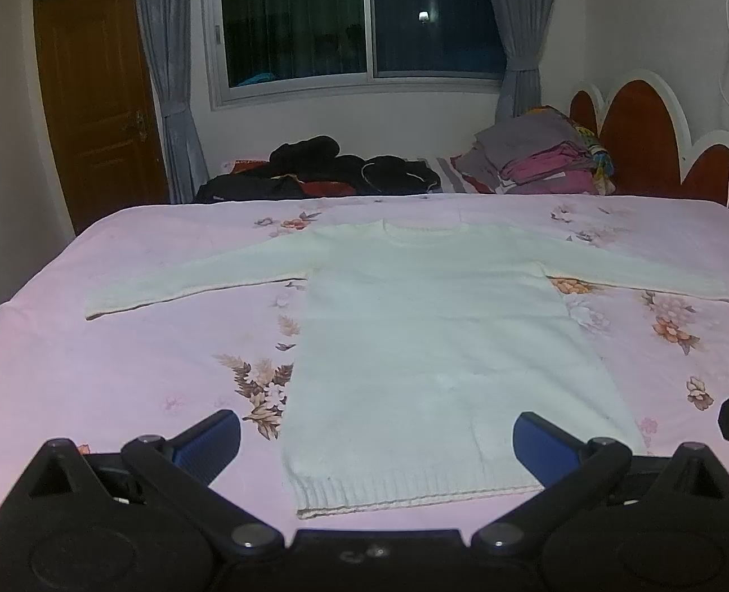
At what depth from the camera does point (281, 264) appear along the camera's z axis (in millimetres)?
696

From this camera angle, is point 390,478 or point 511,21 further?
point 511,21

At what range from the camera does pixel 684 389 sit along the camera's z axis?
1.304 feet

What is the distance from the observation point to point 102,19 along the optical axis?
1.688 metres

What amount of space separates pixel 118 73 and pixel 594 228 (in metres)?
2.504

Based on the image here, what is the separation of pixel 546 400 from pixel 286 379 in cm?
28.9

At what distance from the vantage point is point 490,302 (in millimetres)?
571

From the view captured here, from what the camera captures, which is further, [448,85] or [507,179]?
[448,85]

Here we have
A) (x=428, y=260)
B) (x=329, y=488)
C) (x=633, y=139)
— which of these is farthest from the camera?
(x=633, y=139)

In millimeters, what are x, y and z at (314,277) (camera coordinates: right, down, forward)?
(-78, -29, 649)

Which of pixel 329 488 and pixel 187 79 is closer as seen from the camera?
pixel 329 488

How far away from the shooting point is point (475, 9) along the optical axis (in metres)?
1.883

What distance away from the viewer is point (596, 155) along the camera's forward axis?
159.5 cm

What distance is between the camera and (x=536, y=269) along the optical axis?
0.644 meters

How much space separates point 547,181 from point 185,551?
183.7cm

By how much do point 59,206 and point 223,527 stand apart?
3125mm

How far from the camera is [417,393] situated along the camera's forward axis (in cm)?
43.3

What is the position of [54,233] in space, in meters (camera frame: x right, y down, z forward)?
(-2.159, -0.462, 2.310)

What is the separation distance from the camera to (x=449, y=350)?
0.488 m

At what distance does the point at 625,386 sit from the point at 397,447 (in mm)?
282

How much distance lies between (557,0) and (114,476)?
2.673 meters

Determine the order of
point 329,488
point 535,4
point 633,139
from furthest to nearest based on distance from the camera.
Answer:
point 535,4
point 633,139
point 329,488

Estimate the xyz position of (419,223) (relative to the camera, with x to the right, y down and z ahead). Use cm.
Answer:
(10.5, -14.1, 80.4)
